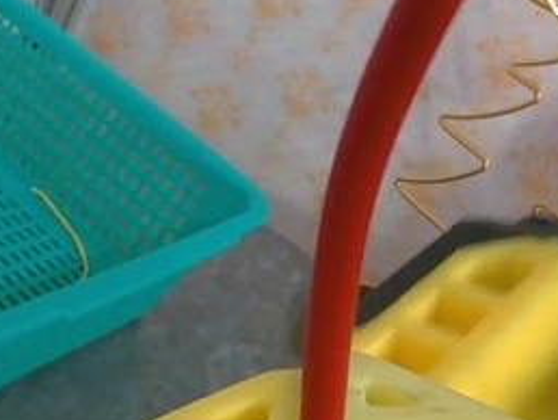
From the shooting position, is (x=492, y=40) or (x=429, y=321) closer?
(x=429, y=321)

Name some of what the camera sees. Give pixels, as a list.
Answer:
- red strand [444, 1]

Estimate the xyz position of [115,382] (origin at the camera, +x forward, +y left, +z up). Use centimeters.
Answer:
(51.4, 9.3, -9.7)

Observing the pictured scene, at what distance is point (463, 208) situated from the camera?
28.53 inches

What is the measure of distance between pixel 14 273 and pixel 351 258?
51.1cm

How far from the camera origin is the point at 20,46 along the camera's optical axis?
0.613 m

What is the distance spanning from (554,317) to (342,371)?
0.234ft

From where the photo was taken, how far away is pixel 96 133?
0.591 meters

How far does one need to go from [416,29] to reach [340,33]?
708mm

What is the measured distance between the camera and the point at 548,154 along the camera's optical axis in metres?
0.681

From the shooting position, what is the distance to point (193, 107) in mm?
829

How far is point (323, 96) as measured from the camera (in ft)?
2.500

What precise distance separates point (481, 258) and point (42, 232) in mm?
490

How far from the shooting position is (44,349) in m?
0.458

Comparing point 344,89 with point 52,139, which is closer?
point 52,139

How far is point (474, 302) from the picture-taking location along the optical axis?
131 millimetres

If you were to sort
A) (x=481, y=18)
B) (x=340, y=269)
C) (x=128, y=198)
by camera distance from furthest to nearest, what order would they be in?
(x=481, y=18)
(x=128, y=198)
(x=340, y=269)

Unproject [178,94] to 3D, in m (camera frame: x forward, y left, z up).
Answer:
(0.832, 0.098, 0.114)
